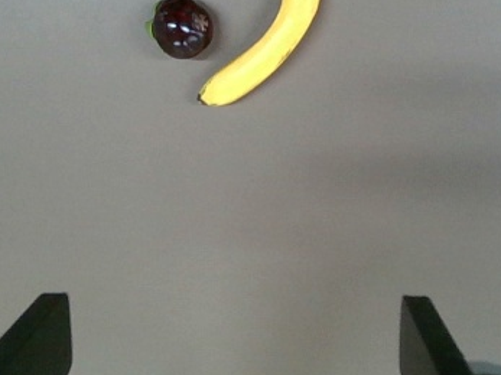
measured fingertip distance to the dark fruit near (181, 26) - 40cm.
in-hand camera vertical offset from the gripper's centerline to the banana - Up by 7cm.
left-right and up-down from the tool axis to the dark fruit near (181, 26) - Left by 8cm; up by 11cm.
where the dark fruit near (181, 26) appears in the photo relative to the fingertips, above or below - Above.
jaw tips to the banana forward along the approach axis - 40cm.
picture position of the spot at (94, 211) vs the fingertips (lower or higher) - Higher.
